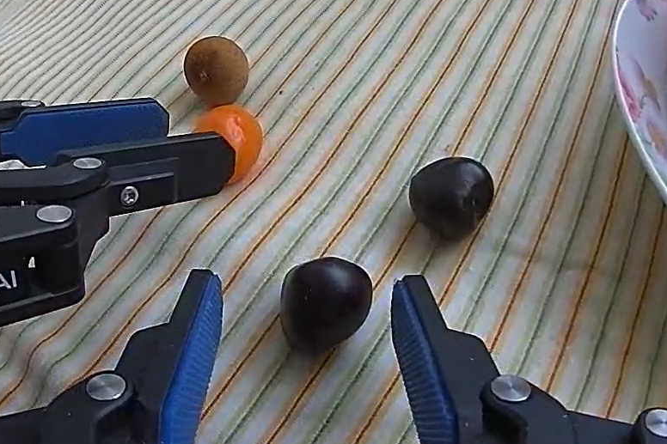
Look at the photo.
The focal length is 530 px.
Prompt: Starting at the camera, which would the arm touch after the longer straight move, the small brown fruit at pixel x=213, y=62 or the dark fruit at pixel x=328, y=294?
Response: the small brown fruit

Prompt: If the dark fruit at pixel x=328, y=294 were shoved sideways into the small brown fruit at pixel x=213, y=62, which side of the dark fruit at pixel x=328, y=294 would take the hit, right or left, as the camera sees it?
Response: left

Prompt: Counting pixel rows from the top of the image, which of the small brown fruit at pixel x=213, y=62 or the dark fruit at pixel x=328, y=294 has the lower row index?
Response: the small brown fruit

Prompt: If you kept only the pixel columns with index above width / 2, would the small brown fruit at pixel x=213, y=62 still be visible?
Response: no

